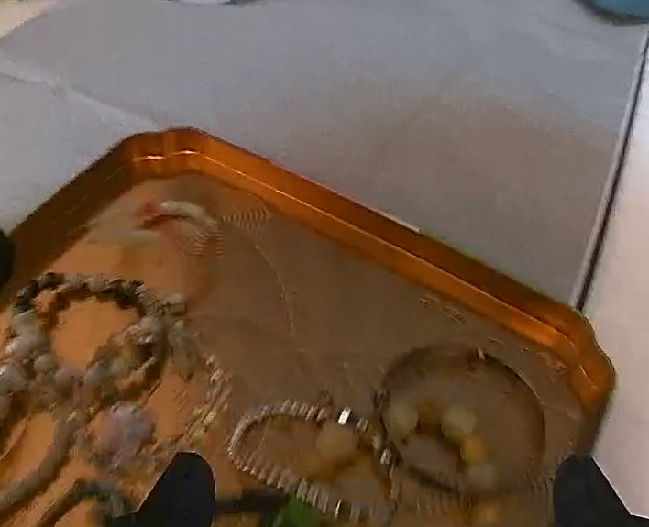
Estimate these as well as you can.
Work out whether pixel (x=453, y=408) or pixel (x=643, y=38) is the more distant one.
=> pixel (x=643, y=38)
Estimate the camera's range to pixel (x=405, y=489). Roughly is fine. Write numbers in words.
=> one hundred seventy-eight millimetres
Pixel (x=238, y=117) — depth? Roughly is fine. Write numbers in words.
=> three hundred twenty-two millimetres
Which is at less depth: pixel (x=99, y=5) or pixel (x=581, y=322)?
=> pixel (x=581, y=322)
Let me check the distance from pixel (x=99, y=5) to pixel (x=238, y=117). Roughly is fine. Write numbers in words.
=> two hundred fifty-three millimetres
